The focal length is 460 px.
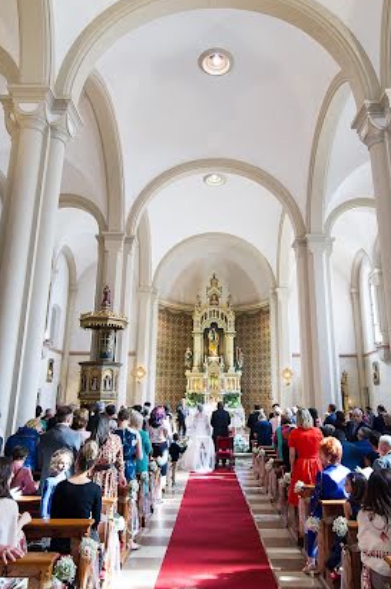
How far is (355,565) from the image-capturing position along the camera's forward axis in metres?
3.08

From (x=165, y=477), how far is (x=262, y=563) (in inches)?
165

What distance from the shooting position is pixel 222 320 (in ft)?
70.8

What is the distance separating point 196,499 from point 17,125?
6524 mm

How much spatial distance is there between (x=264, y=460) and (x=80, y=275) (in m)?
13.6

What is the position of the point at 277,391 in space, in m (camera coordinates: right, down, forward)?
(3.33, 3.96, 18.62)

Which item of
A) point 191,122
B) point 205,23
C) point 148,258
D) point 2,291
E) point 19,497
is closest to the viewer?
point 19,497

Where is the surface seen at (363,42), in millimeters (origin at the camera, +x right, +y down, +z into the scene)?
(2694, -4044, 7332)

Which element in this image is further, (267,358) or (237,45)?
(267,358)

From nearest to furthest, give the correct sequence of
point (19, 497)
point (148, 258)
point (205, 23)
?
point (19, 497), point (205, 23), point (148, 258)

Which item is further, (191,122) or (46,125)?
(191,122)

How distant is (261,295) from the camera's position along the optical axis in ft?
69.5

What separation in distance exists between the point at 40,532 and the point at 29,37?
6677mm

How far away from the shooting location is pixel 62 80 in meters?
7.20

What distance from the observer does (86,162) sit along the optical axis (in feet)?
40.3

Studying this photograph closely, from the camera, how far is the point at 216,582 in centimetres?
401

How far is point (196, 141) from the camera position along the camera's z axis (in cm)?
1313

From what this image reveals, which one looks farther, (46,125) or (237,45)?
(237,45)

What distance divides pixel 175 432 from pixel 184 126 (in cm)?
831

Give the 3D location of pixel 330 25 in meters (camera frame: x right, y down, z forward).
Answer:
(2.20, -4.38, 7.47)

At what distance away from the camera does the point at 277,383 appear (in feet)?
61.2

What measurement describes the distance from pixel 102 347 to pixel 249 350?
1168 cm

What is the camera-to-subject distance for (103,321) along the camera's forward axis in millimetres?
10716
